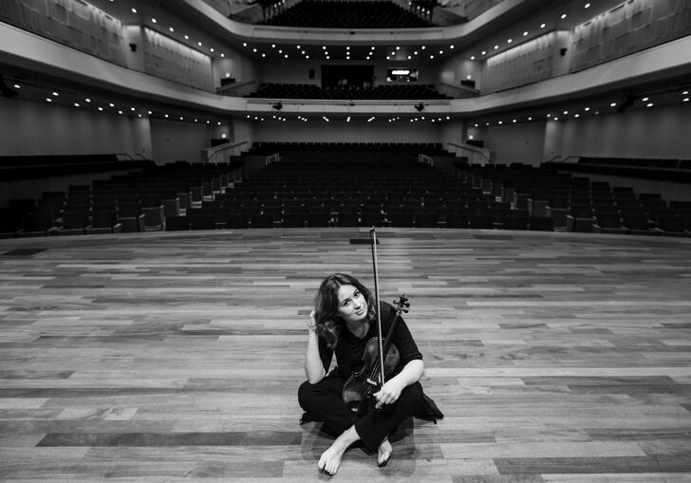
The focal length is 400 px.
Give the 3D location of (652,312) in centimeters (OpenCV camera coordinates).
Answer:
(184, 43, 243)

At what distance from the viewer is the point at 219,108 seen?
504 inches

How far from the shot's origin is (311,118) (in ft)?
52.6

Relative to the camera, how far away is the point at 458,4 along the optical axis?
49.0 feet

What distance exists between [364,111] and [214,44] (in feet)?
18.1

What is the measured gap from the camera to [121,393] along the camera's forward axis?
1.63 m

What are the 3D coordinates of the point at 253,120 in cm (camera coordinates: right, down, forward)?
(-372, -494, 1647)

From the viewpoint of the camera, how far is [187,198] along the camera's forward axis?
7.14 meters

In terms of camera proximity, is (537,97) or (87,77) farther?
(537,97)

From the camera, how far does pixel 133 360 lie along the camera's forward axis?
6.18 feet

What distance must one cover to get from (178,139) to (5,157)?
7.28m

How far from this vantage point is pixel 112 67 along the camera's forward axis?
8.26 metres

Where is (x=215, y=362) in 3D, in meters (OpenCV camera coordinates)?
(-0.60, 0.56, 1.87)

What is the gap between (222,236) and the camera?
14.8 ft

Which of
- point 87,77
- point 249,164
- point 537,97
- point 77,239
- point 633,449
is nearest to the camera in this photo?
point 633,449

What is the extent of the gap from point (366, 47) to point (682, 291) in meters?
14.4

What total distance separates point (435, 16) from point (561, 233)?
14.0 m

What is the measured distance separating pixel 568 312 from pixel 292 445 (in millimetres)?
1864

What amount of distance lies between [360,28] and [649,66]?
9325 millimetres

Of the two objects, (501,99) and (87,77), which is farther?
(501,99)

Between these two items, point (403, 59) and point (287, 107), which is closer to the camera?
point (287, 107)

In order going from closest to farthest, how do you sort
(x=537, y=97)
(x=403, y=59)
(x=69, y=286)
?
(x=69, y=286)
(x=537, y=97)
(x=403, y=59)

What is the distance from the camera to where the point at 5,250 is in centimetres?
375
